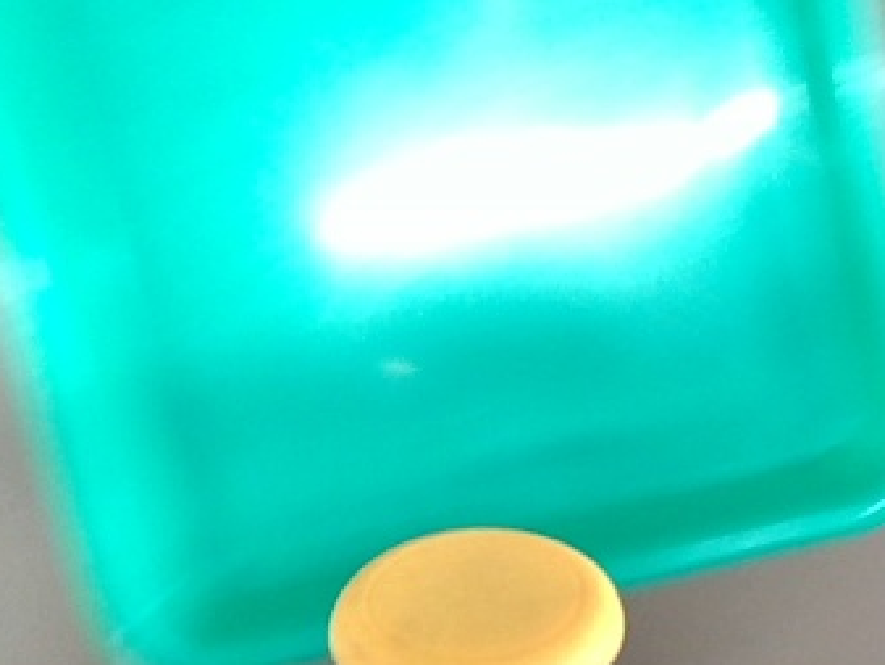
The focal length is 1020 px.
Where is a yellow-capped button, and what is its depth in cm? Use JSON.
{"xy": [476, 626], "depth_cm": 13.1}
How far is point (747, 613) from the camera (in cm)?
32.4
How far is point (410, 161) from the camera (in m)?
0.304
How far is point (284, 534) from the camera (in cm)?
31.6
